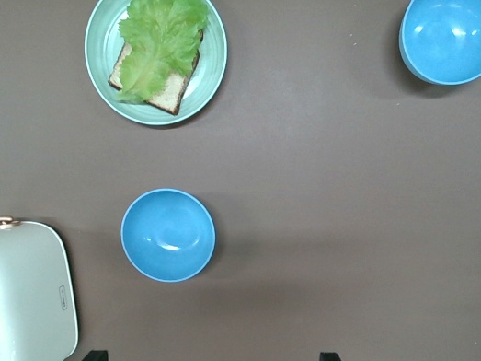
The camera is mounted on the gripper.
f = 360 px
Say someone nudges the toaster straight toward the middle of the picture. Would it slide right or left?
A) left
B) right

B

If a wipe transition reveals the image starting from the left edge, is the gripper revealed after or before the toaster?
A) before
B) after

B

